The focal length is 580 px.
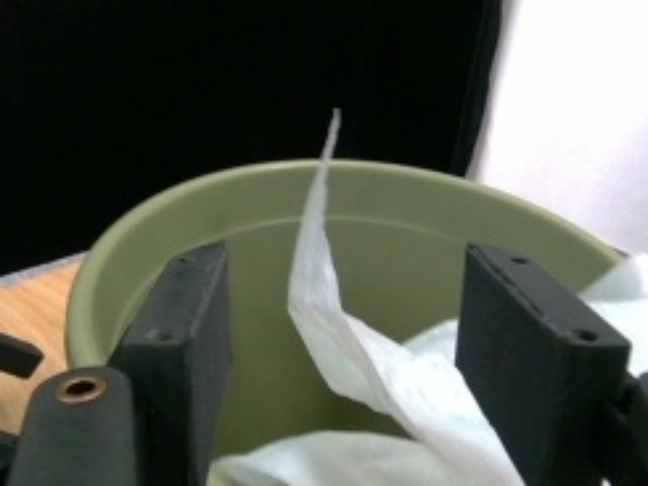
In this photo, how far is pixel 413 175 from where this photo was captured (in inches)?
11.74

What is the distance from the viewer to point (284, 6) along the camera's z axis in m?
1.467

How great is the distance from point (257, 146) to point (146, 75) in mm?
408

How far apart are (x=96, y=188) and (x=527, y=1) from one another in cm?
134.4

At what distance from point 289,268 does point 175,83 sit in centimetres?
116.8

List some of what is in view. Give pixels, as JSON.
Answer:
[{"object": "white plastic bag", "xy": [358, 347]}]

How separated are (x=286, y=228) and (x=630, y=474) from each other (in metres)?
0.249

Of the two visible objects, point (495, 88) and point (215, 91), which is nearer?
point (215, 91)

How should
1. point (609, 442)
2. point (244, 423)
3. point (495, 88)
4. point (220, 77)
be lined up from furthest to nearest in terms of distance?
point (495, 88) > point (220, 77) > point (244, 423) > point (609, 442)

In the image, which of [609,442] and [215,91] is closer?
[609,442]

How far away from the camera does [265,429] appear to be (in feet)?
1.045

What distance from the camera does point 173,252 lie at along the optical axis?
0.261 meters

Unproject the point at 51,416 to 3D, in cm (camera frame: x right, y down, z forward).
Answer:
(-3.0, 1.9, 6.1)

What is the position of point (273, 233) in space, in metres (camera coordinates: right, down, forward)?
(-0.027, -0.005, 0.306)

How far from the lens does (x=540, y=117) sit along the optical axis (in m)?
1.840

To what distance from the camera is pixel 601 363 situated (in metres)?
0.071

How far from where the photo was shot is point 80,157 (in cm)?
127.7

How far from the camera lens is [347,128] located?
1721 mm
